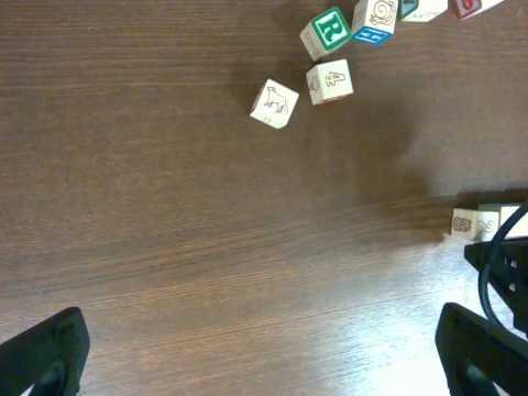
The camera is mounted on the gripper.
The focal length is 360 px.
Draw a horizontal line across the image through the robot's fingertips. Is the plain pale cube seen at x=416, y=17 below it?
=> No.
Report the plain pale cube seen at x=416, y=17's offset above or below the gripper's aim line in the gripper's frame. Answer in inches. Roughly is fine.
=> Shift 3 in up.
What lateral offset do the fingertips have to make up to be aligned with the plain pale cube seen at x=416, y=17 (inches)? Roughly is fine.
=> Approximately 6 in to the right.
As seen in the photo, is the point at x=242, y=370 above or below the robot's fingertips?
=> In the photo, the point at x=242, y=370 is below the robot's fingertips.
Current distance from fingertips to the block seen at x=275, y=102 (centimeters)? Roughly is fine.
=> It's 24 cm.
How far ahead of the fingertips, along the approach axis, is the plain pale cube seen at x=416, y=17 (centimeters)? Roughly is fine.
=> 32 cm along the approach axis.
